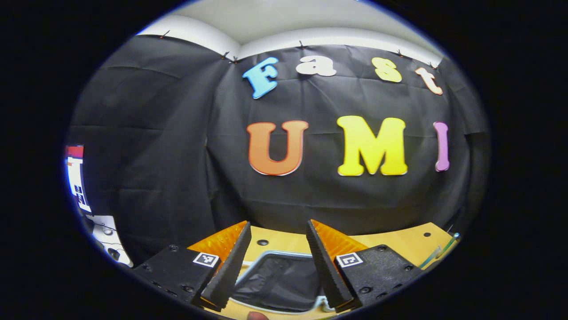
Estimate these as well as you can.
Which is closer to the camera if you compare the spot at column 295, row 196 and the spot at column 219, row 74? spot at column 295, row 196
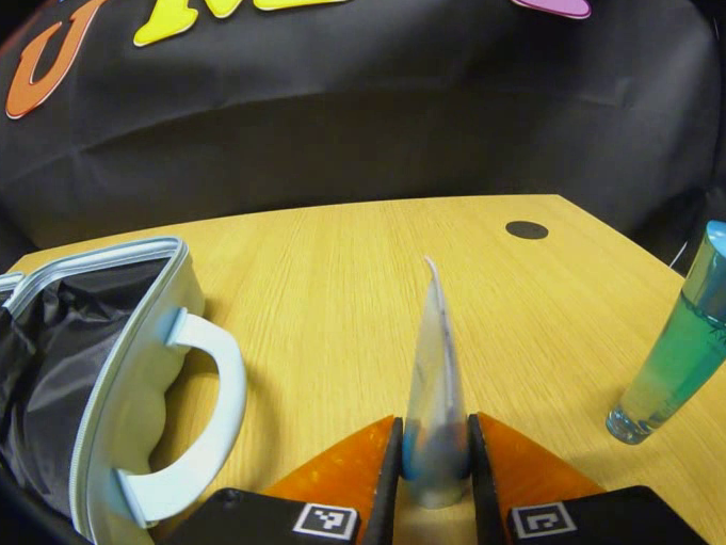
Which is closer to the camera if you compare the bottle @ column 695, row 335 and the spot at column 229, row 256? bottle @ column 695, row 335
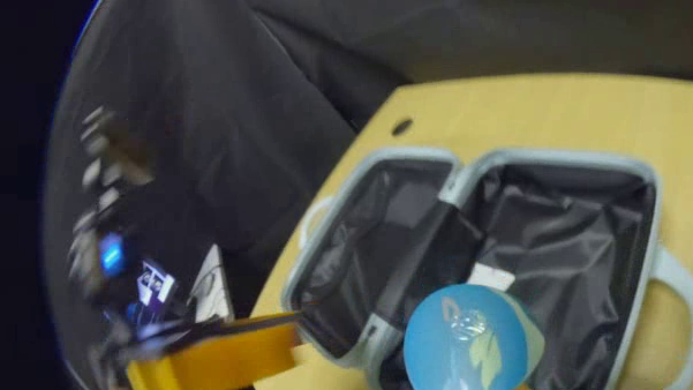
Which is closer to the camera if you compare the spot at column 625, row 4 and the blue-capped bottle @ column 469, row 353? blue-capped bottle @ column 469, row 353
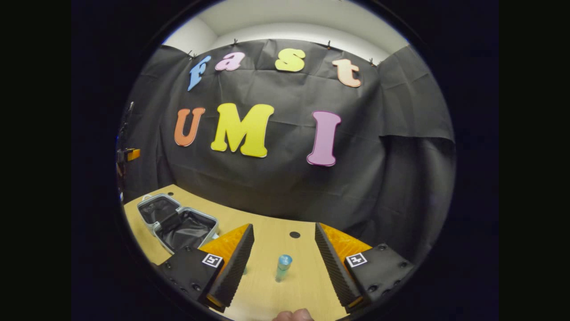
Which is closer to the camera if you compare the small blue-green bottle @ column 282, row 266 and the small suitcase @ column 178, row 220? small blue-green bottle
